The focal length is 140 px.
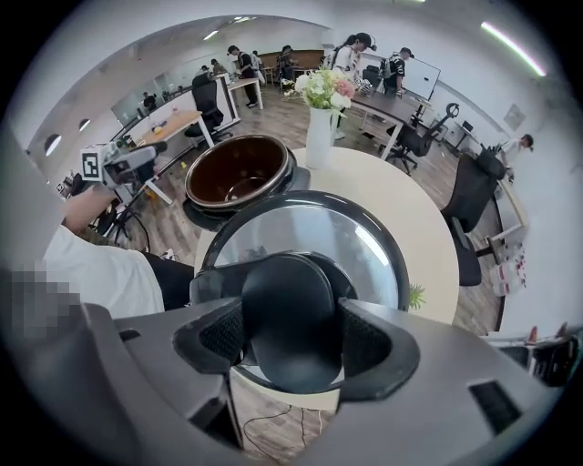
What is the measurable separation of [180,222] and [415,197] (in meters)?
2.042

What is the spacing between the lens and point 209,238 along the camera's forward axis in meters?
0.413

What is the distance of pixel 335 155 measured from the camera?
0.580 m

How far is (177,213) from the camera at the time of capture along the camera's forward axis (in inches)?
54.89

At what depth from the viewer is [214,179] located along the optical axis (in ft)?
1.061

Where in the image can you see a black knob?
[290, 309]

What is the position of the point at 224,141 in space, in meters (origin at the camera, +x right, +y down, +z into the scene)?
(-0.179, -0.235, 0.295)

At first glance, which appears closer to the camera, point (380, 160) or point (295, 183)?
point (295, 183)

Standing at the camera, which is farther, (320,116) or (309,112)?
(309,112)

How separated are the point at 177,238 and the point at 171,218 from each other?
338 millimetres

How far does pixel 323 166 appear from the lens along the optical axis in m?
0.530

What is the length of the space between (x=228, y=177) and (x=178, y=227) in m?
1.502

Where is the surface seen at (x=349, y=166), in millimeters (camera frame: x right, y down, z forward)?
(246, -293, 550)

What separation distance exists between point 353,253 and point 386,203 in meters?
0.475

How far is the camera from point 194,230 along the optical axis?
1281 millimetres

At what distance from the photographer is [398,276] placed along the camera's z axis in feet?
0.391

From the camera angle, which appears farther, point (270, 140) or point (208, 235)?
point (208, 235)

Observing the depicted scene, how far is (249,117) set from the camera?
2.438 meters
